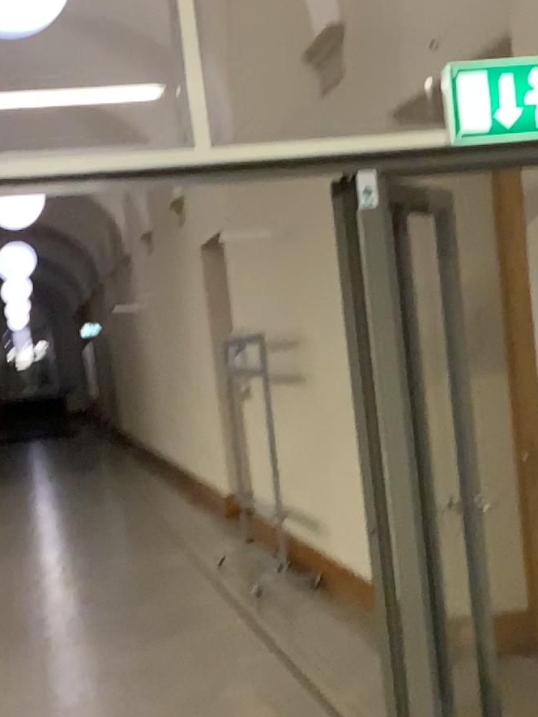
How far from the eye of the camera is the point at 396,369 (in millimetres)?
3680

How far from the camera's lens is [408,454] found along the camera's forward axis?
3786mm

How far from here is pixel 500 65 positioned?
383 centimetres

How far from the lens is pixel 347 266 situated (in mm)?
3625

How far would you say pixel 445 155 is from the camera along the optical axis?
3.56m

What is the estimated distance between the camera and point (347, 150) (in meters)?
3.51

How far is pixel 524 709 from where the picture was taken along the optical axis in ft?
15.7

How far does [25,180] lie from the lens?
11.1 ft
